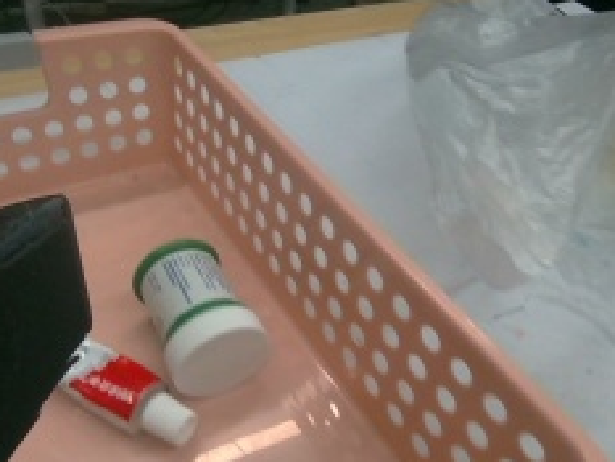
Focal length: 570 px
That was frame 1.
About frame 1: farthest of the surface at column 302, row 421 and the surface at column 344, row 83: The surface at column 344, row 83.
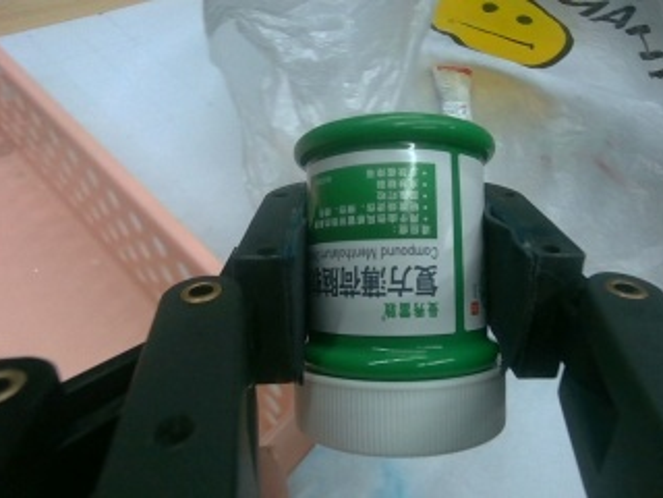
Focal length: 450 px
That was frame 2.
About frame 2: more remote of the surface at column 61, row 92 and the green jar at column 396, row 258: The surface at column 61, row 92.
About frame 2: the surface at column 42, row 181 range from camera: 0.260 m.
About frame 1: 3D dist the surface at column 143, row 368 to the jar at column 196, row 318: 0.030 m.
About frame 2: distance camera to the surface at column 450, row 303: 0.085 m.
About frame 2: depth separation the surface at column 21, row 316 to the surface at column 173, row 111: 0.100 m.
